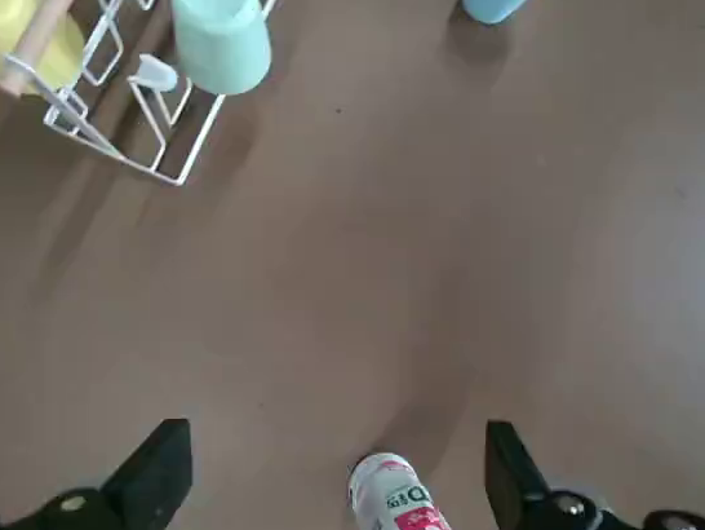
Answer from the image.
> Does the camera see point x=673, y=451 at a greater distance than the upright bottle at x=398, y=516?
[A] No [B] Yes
B
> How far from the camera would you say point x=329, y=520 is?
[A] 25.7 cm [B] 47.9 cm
B
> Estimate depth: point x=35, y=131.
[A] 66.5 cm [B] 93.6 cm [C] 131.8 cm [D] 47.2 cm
D
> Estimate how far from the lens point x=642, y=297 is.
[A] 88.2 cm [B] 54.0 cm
B
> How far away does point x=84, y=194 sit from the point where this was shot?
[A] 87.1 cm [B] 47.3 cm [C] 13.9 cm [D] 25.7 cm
B
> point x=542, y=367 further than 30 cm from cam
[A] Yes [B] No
A
